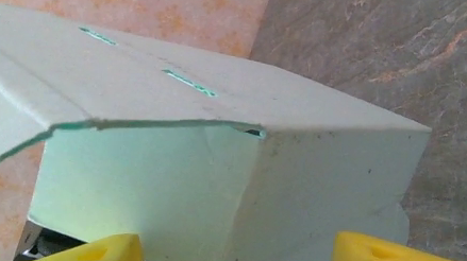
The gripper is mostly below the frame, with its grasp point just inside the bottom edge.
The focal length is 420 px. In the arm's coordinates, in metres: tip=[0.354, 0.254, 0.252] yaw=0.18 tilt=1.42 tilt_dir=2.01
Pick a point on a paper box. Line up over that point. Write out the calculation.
Paper box: at (236, 162)
Where the gripper would land: (236, 251)
Error right in the image ≈ 0.013 m
Error up in the image ≈ 0.014 m
Image right, in the arm's axes = (cos(yaw), sin(yaw)) = (cos(0.18), sin(0.18)) = (0.984, 0.179)
Image up, in the arm's axes = (-sin(yaw), cos(yaw)) = (-0.179, 0.984)
Move = error right * image right + error up * image up = 0.013 * (0.984, 0.179) + 0.014 * (-0.179, 0.984) = (0.010, 0.016) m
Target = tip + move = (0.354, 0.254) + (0.010, 0.016) = (0.364, 0.270) m
Length of the move = sqrt(0.010^2 + 0.016^2) = 0.019 m
Lined up already (within 0.02 m)? 0.019 < 0.02, so yes
